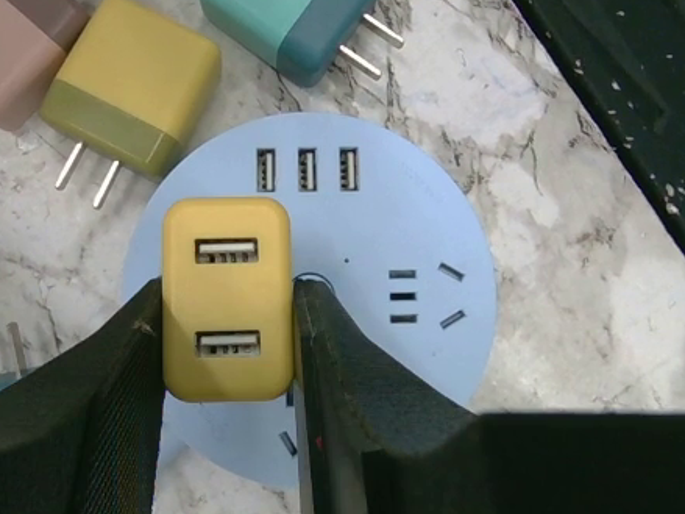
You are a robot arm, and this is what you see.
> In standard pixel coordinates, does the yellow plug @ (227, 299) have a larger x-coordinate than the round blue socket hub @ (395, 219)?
No
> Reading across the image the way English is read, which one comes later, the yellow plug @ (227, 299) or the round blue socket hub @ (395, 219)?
The round blue socket hub
